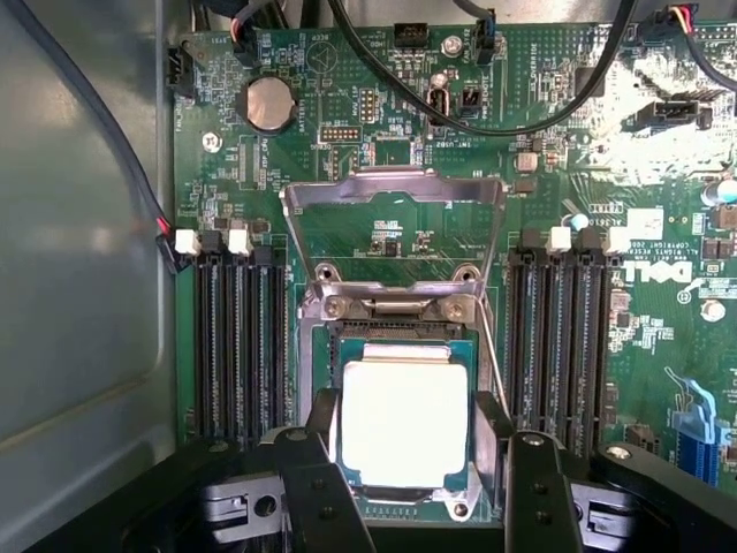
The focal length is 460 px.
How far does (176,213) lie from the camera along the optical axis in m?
0.187

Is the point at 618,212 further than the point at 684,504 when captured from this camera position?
Yes

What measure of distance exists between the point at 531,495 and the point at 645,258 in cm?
13.0

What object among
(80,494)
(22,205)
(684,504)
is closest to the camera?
(684,504)

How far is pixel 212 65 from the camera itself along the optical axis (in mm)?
182

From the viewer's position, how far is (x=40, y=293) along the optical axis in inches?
4.77

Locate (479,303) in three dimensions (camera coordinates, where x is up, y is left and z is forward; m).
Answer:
(-0.008, -0.043, 0.174)

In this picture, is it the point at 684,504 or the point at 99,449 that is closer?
the point at 684,504

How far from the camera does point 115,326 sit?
154 millimetres

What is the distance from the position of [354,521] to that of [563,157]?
0.503 feet

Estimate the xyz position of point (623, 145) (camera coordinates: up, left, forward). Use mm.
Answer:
(52, -98, 172)

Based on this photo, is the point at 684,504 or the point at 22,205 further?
the point at 22,205

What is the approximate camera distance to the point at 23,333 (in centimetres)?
11.6

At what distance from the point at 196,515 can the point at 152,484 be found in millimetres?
11

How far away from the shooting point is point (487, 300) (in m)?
0.178

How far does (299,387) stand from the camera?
0.185m

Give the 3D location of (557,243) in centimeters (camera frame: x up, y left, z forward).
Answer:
(1.3, -6.6, 15.7)

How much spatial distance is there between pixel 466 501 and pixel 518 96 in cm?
16.1

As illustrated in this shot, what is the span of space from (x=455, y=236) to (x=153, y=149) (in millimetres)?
123

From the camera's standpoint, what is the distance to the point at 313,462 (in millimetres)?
95

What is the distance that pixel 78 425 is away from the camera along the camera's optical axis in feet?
0.450

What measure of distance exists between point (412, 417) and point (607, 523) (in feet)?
0.192

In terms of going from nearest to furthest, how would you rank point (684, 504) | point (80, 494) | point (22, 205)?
point (684, 504) < point (22, 205) < point (80, 494)
